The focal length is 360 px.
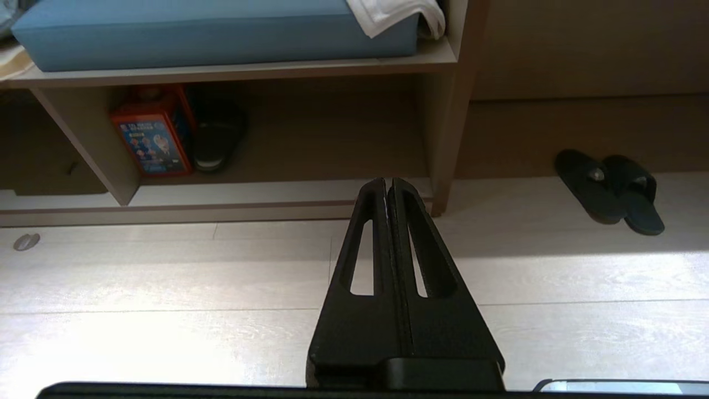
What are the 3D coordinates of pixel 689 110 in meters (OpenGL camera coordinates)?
(1.105, 0.306, -1.196)

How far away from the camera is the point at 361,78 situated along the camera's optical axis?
115.7 centimetres

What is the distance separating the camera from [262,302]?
81.3 centimetres

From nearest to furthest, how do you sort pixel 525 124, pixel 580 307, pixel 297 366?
pixel 297 366
pixel 580 307
pixel 525 124

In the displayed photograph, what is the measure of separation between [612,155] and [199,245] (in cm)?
117.5

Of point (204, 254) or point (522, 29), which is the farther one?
point (522, 29)

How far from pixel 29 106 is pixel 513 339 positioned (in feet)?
5.366

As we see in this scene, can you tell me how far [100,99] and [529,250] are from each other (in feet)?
3.527

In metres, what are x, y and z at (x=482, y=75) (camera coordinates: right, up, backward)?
(0.417, 0.423, -1.193)

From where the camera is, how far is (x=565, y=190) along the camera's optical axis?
99.2 cm

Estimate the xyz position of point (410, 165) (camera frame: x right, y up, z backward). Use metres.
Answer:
(0.145, 0.100, -0.978)

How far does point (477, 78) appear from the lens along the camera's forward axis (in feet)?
3.956

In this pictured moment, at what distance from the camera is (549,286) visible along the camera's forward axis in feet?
2.655

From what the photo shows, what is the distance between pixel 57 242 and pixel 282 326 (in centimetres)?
67.2

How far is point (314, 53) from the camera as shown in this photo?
657mm

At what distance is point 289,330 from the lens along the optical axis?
2.515 feet

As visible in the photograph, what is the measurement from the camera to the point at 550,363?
702mm

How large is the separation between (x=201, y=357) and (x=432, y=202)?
0.619 meters

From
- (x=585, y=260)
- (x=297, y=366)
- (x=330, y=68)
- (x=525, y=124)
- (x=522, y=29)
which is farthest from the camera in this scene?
(x=525, y=124)

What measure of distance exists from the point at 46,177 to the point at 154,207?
0.372 metres

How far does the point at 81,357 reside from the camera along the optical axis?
0.747 meters

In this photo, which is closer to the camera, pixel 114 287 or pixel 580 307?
pixel 580 307

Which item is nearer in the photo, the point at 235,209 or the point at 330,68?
the point at 330,68
